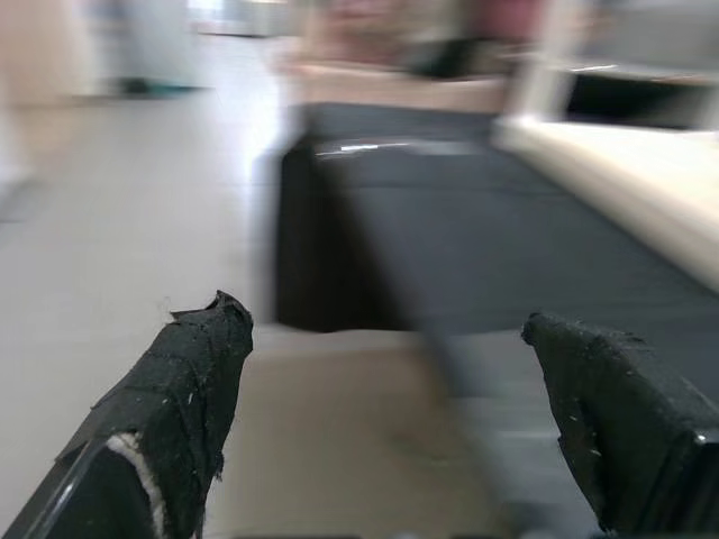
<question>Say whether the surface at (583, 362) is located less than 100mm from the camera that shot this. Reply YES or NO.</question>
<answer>YES</answer>
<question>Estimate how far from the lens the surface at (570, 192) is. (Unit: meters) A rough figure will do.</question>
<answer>I'd estimate 0.55m.</answer>
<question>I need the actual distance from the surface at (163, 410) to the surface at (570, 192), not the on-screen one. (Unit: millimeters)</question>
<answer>565mm or so.</answer>
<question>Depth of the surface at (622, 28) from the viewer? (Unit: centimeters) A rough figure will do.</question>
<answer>I'd say 82cm.</answer>
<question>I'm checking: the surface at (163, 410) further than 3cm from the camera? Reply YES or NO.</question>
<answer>YES</answer>
